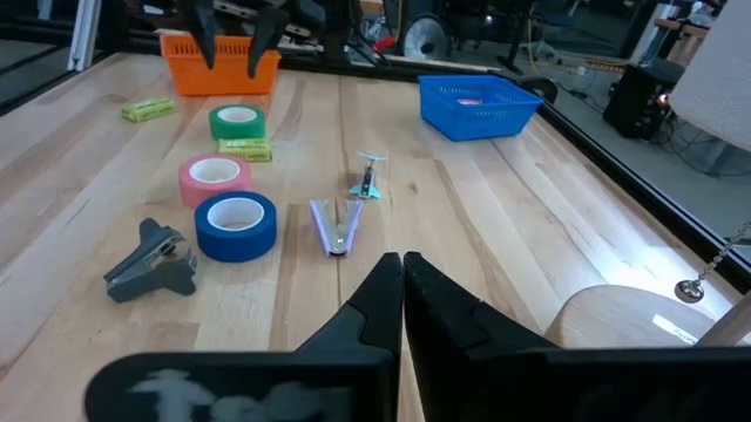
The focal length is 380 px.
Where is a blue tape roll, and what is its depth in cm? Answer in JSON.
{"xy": [236, 216], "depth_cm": 29.7}
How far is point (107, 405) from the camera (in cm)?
3.6
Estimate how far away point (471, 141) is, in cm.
52.3
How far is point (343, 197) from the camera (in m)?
0.37
